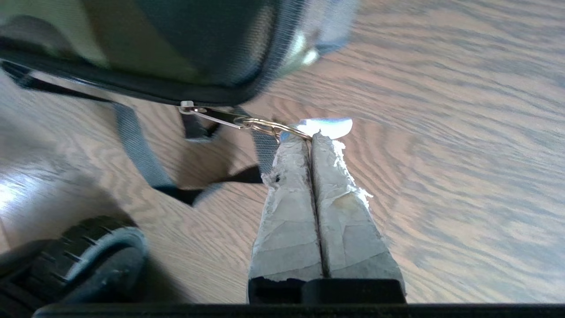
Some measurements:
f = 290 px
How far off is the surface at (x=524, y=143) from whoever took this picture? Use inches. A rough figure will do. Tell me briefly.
The depth of the surface at (x=524, y=143) is 9 inches.

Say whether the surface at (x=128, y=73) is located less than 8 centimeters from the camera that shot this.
no

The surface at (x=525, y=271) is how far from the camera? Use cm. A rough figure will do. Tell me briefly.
The surface at (x=525, y=271) is at a depth of 26 centimeters.

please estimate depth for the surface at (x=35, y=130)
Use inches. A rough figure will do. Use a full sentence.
In camera coordinates, the surface at (x=35, y=130) has a depth of 18 inches.

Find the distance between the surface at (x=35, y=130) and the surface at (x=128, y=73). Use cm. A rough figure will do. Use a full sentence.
The actual distance between the surface at (x=35, y=130) and the surface at (x=128, y=73) is close to 45 centimeters.

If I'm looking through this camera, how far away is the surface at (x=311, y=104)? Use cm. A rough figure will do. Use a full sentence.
Relative to the camera, the surface at (x=311, y=104) sits at a depth of 28 centimeters.

